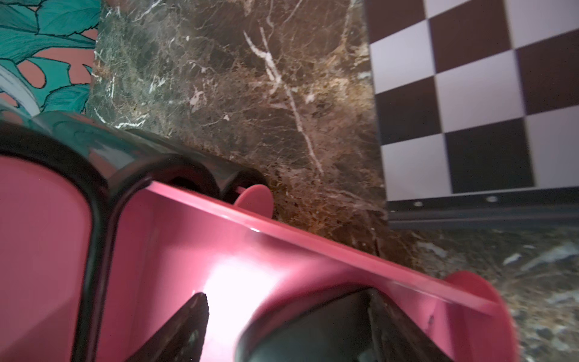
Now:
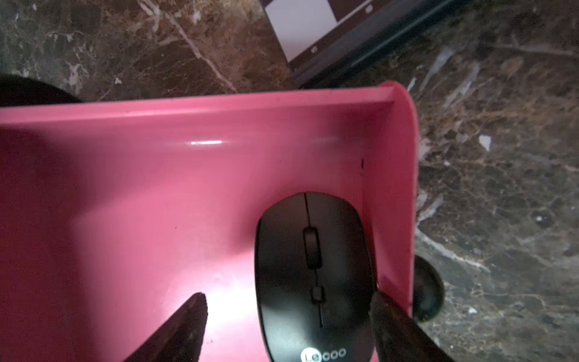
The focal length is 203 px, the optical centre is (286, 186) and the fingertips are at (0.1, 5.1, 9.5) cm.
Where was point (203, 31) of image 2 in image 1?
[311, 112]
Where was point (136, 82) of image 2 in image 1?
[240, 126]
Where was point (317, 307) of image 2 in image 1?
out of view
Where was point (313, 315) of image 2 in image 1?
out of view
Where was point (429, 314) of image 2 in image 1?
out of view
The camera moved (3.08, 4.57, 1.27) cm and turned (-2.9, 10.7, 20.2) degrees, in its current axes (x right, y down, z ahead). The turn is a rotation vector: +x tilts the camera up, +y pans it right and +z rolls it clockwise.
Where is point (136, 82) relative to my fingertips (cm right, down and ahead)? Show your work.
In image 1: (240, 126)
Lens distortion: small
Corrected for the turn = (240, 126) rotated by (2.9, -10.7, -20.2) degrees = (176, 138)
Parallax in y = 138 − 82 = 56 px
Pixels from centre = 138 − 186 = -48 px
Depth = (focal length × move down − pixels from centre × move ahead) / parallax = (203 × 4.57 − (-48) × 1.27) / 56 = (927.71 − (-60.96)) / 56 = 988.67 / 56 = 17.7 cm
Right of the camera ≈ -13.1 cm
Down from the camera ≈ -8.4 cm
Offset = (right, down, depth) − fingertips = (-13.1, -8.4, 17.7) − (0.1, 5.1, 9.5) = (-13.2, -13.5, 8.2) cm
Between the fingers? no
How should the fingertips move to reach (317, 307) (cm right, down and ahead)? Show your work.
In image 1: out of view, so can't triangulate
Estimated depth ≈ 9.3 cm
Right of the camera ≈ 1.4 cm
Down from the camera ≈ 5.2 cm
Offset = (right, down, depth) − fingertips = (1.4, 5.2, 9.3) − (0.1, 5.1, 9.5) = (1.3, 0.1, -0.2) cm
Between the fingers? yes
